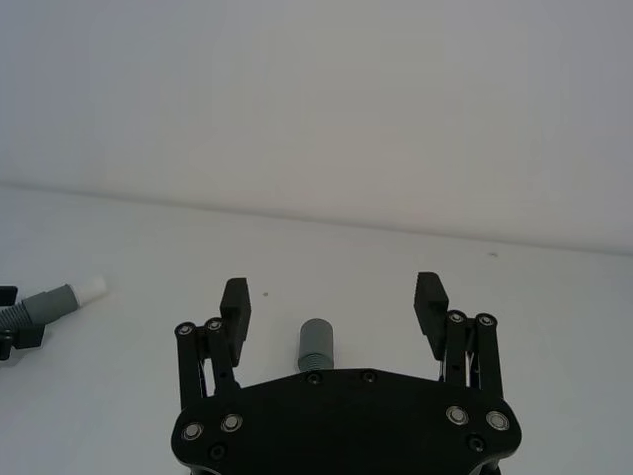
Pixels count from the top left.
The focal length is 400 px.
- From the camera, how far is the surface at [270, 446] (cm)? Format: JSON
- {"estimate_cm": 9.6}
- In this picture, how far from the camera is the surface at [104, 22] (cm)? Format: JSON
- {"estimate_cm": 47.0}
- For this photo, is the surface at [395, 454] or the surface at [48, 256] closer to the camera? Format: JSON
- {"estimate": "surface at [395, 454]"}
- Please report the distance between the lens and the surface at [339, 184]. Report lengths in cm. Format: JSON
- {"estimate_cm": 52.7}
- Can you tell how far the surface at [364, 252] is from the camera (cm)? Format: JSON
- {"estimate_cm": 49.0}
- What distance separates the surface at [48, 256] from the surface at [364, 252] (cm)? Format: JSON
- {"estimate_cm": 39.1}
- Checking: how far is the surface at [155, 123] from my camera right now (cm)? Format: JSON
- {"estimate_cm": 53.2}
